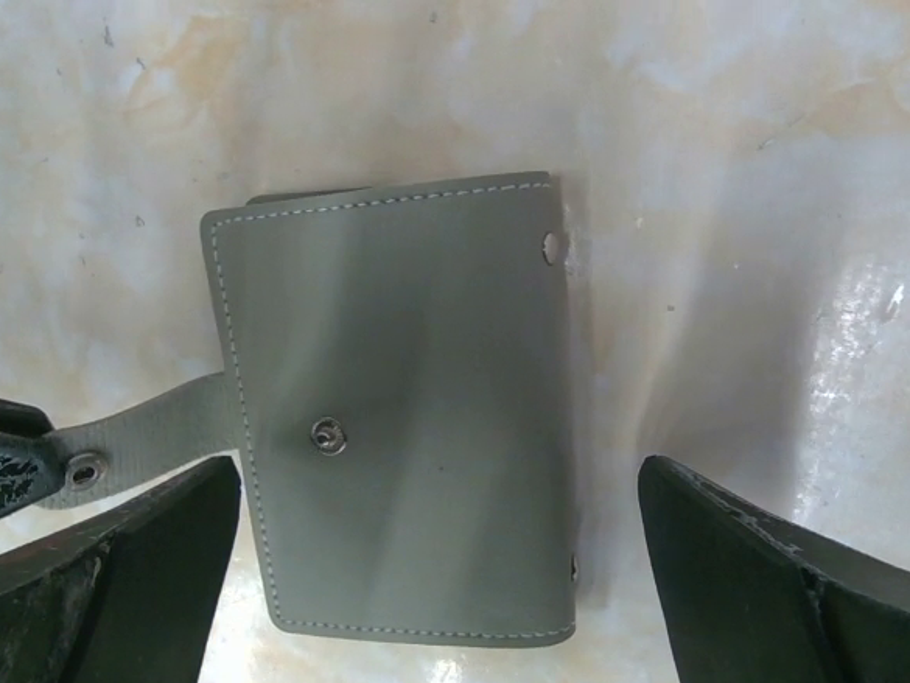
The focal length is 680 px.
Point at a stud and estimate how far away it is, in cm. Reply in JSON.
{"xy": [329, 436], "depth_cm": 15.2}
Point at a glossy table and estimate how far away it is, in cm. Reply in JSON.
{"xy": [854, 140], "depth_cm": 12.9}
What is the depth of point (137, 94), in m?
0.170
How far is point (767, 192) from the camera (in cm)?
13.5
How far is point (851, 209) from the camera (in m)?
0.132
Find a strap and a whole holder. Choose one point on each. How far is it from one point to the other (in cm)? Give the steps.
Strap: pixel (162, 428), depth ≈ 15.3 cm
Whole holder: pixel (403, 358), depth ≈ 14.3 cm
Difference in the image plane ≈ 5.8 cm
Depth difference = 15.3 − 14.3 = 1.0 cm
Total distance = √(difference in the image plane² + depth difference²) = √(5.8² + 1.0²) = 5.9 cm
